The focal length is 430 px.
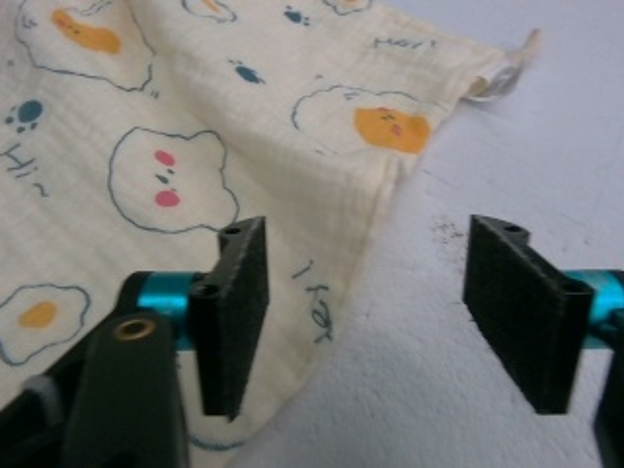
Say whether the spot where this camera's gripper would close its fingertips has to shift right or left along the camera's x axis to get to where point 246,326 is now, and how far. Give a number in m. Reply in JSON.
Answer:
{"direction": "left", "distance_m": 0.024}

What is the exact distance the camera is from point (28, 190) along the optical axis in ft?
0.485

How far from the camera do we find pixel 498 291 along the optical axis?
8.3 cm

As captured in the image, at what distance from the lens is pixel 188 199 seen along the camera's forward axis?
14.5 centimetres

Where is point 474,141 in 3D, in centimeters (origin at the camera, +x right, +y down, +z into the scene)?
(7.2, -4.1, 18.4)

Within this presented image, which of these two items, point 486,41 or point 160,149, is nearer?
point 160,149

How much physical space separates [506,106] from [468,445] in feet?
0.509

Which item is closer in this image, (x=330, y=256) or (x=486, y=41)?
(x=330, y=256)

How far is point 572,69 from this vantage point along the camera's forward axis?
221 mm

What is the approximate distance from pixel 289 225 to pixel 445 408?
2.83 inches

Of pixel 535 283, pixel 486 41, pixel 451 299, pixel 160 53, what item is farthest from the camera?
pixel 486 41

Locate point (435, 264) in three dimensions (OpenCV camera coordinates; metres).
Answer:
(0.043, 0.011, 0.147)

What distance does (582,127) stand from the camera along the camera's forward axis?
0.193 metres

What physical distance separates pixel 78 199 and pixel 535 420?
0.155m

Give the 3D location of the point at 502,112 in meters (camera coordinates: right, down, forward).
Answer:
(0.090, -0.058, 0.197)

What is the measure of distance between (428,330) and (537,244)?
0.188 ft

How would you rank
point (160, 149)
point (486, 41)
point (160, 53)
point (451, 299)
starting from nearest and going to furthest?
point (451, 299)
point (160, 149)
point (160, 53)
point (486, 41)

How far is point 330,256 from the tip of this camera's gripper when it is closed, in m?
0.022

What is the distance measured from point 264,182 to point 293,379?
0.218ft

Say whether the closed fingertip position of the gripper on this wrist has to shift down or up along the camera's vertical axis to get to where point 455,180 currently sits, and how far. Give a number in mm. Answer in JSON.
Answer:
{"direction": "up", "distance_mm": 28}

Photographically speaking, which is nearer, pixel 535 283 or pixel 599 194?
pixel 535 283

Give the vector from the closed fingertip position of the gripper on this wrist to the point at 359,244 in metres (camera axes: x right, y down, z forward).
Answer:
(0.003, -0.003, 0.019)

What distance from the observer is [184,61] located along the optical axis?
0.590 ft

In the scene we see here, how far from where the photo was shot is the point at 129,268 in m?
0.124

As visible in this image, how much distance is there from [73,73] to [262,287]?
137mm

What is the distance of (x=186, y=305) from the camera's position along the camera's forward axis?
76mm

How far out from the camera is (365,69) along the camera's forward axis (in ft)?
0.678
